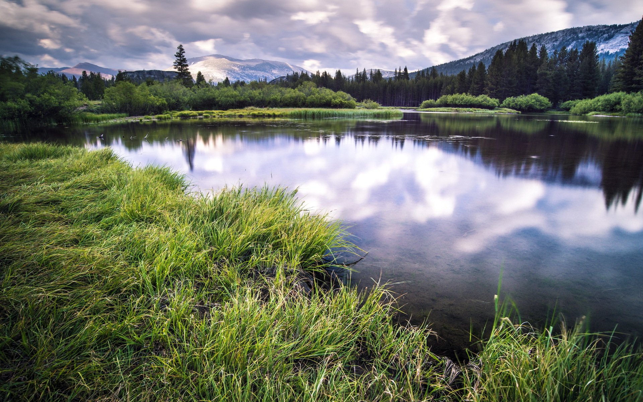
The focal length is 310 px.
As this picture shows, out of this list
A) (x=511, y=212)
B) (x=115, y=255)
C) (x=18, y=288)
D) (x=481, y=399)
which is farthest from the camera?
(x=511, y=212)

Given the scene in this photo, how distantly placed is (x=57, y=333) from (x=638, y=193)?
1079 cm

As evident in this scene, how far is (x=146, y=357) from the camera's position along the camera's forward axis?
205cm

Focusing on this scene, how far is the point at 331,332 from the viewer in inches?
93.3

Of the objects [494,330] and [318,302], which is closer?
[494,330]

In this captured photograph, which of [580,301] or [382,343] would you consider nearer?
[382,343]

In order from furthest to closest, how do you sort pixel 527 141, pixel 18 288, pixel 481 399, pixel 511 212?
pixel 527 141 > pixel 511 212 > pixel 18 288 > pixel 481 399

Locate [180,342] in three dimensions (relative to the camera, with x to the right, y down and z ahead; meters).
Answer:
(-1.02, 1.02, 2.24)

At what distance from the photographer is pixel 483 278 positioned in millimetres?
3896

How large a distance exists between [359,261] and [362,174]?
5.84 metres

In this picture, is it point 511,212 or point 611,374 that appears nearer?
point 611,374

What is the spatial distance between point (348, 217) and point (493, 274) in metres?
2.79

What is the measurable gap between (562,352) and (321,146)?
14.2 metres

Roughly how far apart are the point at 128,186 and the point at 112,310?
3.44 metres

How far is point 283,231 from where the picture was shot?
4.07 meters

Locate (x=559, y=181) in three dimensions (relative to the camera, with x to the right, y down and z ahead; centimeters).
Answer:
(656, -53, 861)

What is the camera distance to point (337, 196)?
24.5ft

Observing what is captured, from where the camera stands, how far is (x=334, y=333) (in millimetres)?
2447

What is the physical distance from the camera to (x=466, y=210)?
6.48 m

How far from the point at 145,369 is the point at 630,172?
42.7 feet

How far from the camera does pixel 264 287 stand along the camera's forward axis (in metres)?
3.12

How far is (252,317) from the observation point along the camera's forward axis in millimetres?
2365

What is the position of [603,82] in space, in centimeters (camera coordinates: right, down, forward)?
(5954, -2494, 6588)
